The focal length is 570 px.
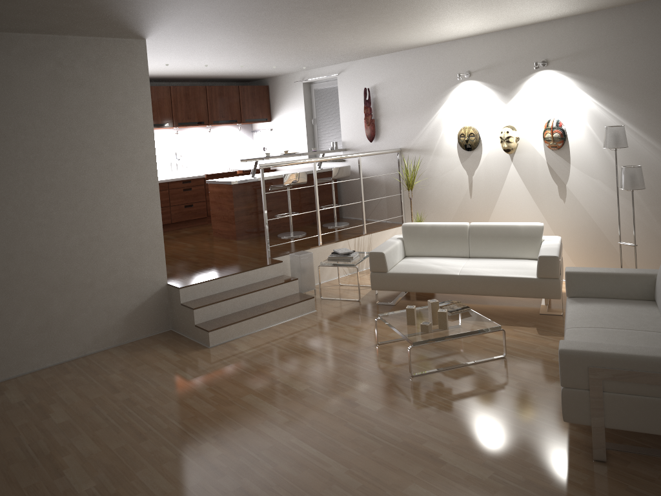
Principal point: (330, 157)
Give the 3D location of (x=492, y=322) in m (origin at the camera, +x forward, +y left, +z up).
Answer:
(4.35, -1.24, -1.27)

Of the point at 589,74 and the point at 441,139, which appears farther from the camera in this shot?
the point at 441,139

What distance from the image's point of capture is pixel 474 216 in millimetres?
6926

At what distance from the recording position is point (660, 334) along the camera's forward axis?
3.52 metres

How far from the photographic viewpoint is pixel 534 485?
110 inches

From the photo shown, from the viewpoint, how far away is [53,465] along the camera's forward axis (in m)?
3.28

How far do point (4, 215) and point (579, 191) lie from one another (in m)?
5.42

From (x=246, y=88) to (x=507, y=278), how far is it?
231 inches

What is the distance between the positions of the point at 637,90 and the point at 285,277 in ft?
13.0

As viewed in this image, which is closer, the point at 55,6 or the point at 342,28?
the point at 55,6

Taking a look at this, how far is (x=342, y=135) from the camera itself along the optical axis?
8.59 m

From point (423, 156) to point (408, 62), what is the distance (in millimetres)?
1255

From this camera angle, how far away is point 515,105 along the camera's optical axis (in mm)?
6387

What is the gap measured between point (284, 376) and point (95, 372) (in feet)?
5.24

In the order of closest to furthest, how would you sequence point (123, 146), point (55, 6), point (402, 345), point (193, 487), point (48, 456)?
point (193, 487), point (48, 456), point (55, 6), point (402, 345), point (123, 146)

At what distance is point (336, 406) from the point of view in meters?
3.72

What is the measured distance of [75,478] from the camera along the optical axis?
3132 mm

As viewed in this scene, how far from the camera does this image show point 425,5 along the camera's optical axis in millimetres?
4751

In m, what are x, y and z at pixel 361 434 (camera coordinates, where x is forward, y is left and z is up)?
(3.36, -0.19, -1.65)

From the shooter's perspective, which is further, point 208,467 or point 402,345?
point 402,345

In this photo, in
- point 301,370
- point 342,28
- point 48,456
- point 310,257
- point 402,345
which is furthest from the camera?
point 310,257

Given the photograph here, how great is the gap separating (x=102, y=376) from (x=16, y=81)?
97.9 inches

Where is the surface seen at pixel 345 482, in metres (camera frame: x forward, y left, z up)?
(2.92, -0.08, -1.68)
